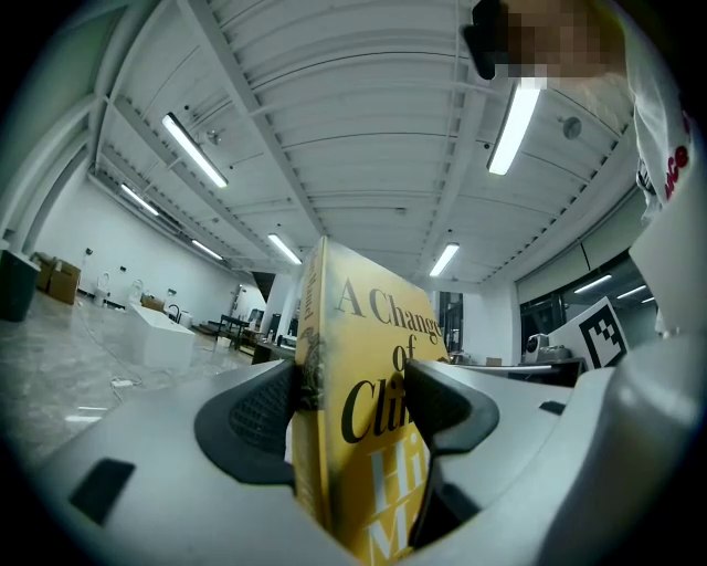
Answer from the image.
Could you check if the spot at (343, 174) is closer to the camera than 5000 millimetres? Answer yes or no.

Yes.

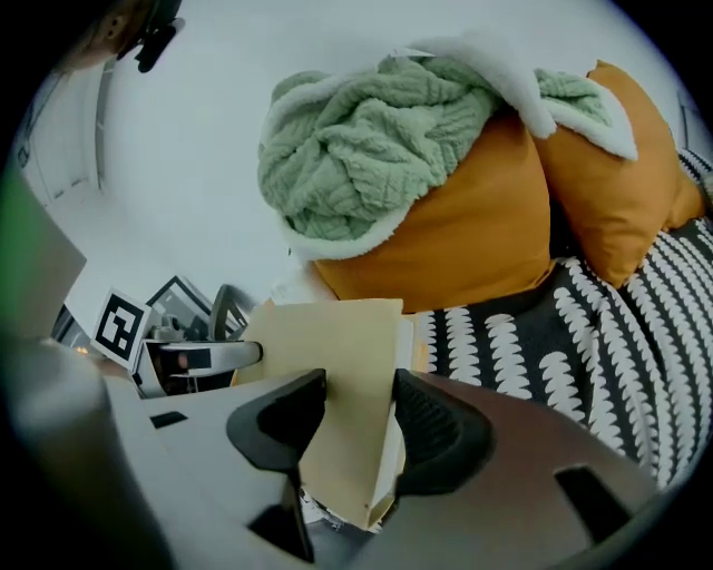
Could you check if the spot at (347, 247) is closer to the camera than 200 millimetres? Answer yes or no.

No.

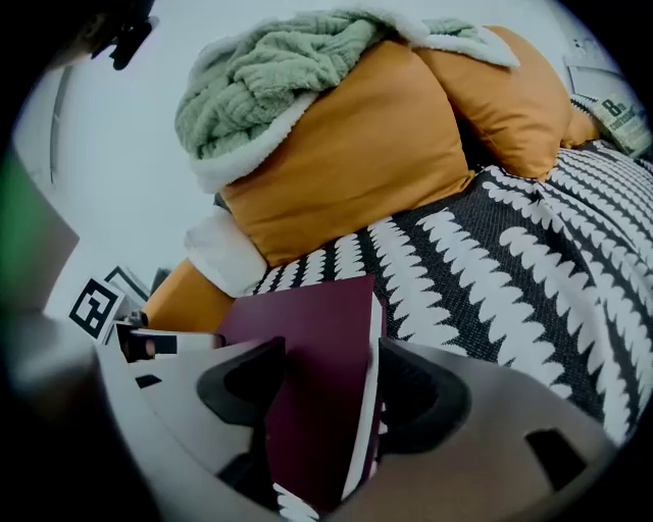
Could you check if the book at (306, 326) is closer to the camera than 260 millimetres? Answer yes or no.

Yes.

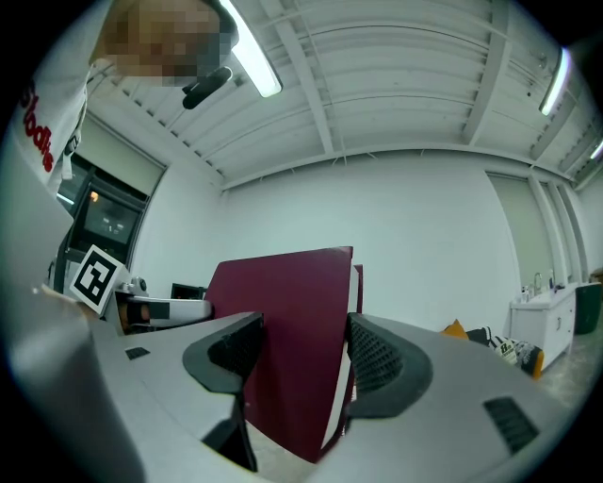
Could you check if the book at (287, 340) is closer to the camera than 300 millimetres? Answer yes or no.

Yes.

